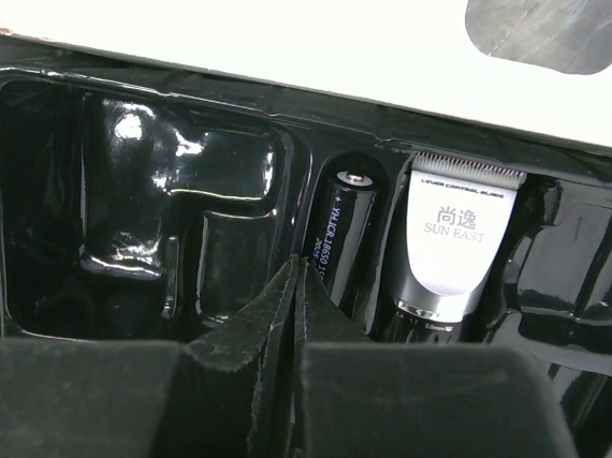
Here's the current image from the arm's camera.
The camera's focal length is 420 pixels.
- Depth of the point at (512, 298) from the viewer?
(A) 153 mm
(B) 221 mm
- A
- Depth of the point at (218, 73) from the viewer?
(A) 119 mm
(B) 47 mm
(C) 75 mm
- A
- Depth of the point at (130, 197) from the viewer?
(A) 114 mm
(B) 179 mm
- B
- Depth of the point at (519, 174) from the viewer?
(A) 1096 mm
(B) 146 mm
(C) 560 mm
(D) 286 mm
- B
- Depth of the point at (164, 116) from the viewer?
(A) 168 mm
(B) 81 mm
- A
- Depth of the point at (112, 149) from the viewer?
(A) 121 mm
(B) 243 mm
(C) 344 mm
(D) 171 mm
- D
